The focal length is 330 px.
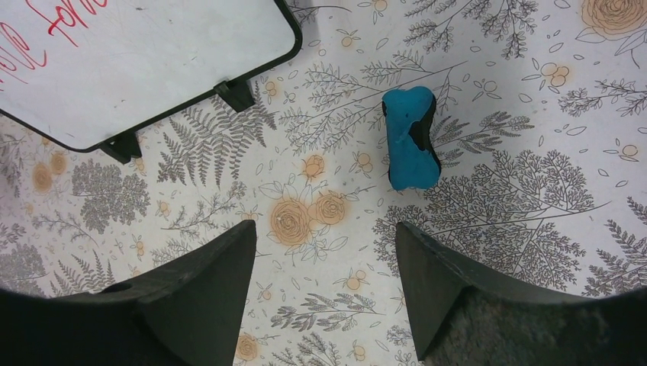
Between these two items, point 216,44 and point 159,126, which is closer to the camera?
point 216,44

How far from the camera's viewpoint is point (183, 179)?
34.2cm

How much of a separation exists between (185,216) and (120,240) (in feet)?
0.347

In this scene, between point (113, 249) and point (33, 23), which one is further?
point (113, 249)

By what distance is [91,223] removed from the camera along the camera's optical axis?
1.314ft

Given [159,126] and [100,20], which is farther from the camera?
[159,126]

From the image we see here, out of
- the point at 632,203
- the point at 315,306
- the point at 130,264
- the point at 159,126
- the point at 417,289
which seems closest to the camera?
the point at 417,289

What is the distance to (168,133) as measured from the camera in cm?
34.4

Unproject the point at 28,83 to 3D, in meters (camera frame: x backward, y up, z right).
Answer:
(-0.281, 0.089, -0.256)

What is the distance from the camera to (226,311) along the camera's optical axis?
107mm

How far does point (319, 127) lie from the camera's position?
0.931 feet

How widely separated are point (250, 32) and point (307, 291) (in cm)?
22.0

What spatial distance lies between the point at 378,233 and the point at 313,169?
77mm

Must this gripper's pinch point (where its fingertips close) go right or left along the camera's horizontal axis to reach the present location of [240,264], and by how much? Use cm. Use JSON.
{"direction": "left", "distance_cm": 3.1}

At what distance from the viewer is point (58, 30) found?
0.791 ft

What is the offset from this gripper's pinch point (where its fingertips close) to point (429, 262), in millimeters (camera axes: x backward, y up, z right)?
(53, -5, 31)

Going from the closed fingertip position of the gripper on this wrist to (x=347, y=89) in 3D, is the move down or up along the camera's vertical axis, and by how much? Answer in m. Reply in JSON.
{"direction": "up", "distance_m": 0.098}

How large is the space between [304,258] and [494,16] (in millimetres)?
240

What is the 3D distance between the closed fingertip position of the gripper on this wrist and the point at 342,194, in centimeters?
13.3

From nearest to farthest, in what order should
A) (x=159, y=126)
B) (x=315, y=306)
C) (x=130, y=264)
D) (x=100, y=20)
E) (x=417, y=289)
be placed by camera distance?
1. (x=417, y=289)
2. (x=100, y=20)
3. (x=315, y=306)
4. (x=159, y=126)
5. (x=130, y=264)

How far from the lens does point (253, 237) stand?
149 millimetres

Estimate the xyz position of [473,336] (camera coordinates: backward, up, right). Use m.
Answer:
(-0.069, -0.032, 0.031)

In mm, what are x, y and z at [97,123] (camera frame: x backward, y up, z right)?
(-321, 63, -225)

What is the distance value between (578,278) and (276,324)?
24.8 centimetres

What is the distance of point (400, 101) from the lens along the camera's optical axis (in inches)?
9.27

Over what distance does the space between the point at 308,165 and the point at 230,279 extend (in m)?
0.188

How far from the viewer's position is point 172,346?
0.232 ft
